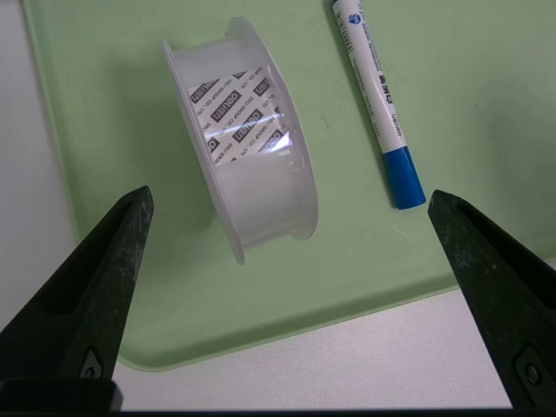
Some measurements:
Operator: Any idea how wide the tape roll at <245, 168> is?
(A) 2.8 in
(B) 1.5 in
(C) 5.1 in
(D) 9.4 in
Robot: (B) 1.5 in
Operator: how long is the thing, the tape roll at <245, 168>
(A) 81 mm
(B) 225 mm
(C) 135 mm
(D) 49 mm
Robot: (A) 81 mm
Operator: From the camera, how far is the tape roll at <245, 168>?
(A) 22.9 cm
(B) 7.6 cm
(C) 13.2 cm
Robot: (C) 13.2 cm
